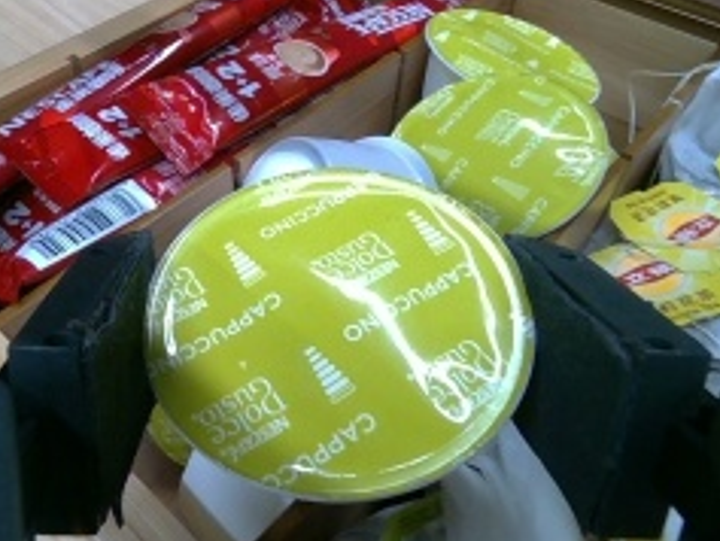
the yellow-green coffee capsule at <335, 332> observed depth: 8 centimetres
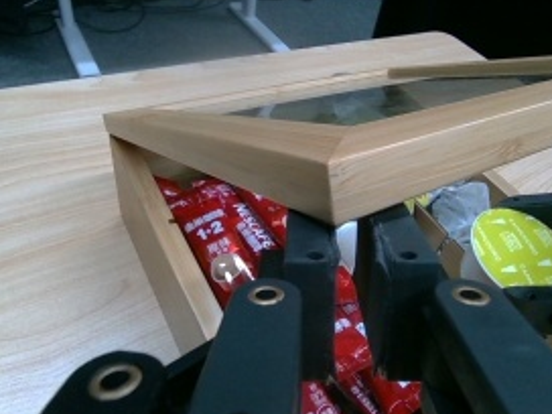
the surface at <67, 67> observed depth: 156 centimetres
